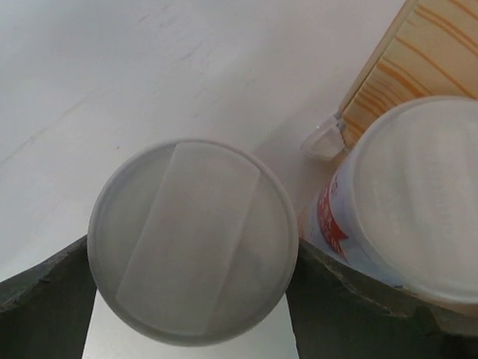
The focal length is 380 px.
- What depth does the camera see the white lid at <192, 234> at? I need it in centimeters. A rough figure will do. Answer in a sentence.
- Seen from the camera, the white lid at <192, 234> lies at a depth of 12 cm.
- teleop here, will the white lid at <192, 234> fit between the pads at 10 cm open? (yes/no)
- Yes
